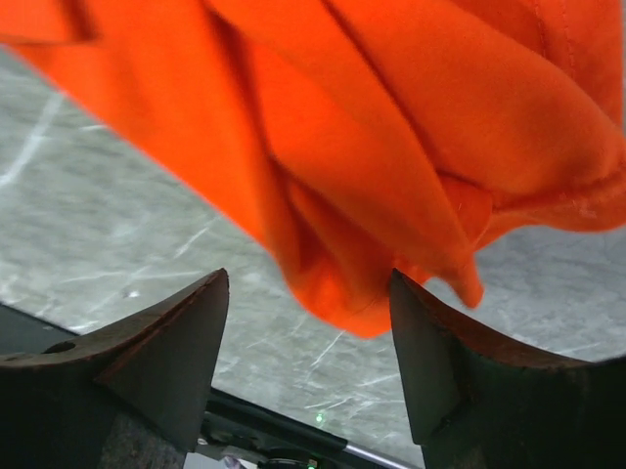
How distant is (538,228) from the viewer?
0.148 meters

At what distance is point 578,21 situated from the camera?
102mm

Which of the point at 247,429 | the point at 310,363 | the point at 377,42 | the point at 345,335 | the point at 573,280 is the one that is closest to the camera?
the point at 377,42

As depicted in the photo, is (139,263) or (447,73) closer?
(447,73)

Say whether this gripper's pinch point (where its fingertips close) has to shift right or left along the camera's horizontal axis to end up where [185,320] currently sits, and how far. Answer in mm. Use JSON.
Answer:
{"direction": "left", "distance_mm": 31}

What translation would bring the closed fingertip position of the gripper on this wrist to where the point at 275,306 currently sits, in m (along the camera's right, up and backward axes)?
(-0.019, -0.021, -0.056)

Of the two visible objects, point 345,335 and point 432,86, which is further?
point 345,335

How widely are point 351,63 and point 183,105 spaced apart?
0.164 feet

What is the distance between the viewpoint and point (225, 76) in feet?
0.327

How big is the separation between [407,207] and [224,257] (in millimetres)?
103

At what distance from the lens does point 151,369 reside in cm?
8.4

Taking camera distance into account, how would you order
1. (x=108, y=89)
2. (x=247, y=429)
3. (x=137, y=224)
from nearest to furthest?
(x=108, y=89)
(x=137, y=224)
(x=247, y=429)

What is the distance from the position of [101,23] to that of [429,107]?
8.6cm

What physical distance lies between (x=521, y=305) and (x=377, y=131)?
12.1 centimetres

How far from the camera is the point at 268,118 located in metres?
0.109

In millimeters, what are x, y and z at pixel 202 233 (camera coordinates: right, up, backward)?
(-55, 0, -178)

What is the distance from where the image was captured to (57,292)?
0.232m

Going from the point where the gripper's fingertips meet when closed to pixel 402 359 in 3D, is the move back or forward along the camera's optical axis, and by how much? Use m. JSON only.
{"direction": "back", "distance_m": 0.024}

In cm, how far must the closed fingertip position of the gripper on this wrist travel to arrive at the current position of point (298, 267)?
0.7

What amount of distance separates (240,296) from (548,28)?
0.171 metres

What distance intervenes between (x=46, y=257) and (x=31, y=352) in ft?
0.396

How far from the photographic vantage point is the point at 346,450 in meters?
0.313

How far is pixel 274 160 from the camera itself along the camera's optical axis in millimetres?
118

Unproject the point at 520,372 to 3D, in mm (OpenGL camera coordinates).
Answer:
(27, -19, -51)

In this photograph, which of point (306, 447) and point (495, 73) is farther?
point (306, 447)

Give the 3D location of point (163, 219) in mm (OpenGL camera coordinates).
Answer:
(-72, 6, -177)

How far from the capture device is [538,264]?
159 mm
